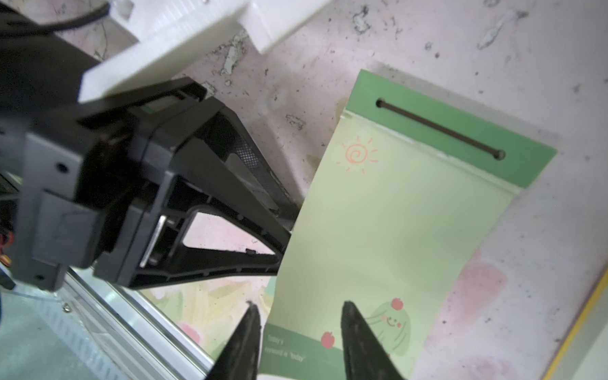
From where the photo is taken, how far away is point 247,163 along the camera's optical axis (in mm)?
135

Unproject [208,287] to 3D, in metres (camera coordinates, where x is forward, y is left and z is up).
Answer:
(0.190, 0.080, -0.076)

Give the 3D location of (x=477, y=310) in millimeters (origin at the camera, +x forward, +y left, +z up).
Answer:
(136, -100, -65)

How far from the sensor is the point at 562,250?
0.120 metres

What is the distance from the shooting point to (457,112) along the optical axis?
108 mm

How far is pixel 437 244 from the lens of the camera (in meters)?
0.126

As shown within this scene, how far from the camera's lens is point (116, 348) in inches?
8.99

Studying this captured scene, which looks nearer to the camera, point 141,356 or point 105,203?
point 105,203

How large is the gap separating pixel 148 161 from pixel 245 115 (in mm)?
86

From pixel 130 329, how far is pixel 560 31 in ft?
1.214

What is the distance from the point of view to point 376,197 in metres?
0.127

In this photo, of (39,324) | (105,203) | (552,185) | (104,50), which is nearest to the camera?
(105,203)

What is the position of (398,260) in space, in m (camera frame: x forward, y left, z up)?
(0.131, -0.053, -0.037)

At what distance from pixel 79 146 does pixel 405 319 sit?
0.163 meters

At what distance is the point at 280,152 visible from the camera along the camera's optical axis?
15.3cm

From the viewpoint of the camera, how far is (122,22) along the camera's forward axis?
7.6cm

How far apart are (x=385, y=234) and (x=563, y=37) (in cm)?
11.6

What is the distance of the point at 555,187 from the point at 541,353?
87mm

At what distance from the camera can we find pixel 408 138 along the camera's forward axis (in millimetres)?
116

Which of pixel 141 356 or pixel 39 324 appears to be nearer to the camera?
pixel 141 356

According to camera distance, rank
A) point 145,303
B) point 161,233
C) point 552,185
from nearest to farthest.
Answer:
point 161,233 → point 552,185 → point 145,303

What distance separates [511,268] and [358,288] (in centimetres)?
8.3
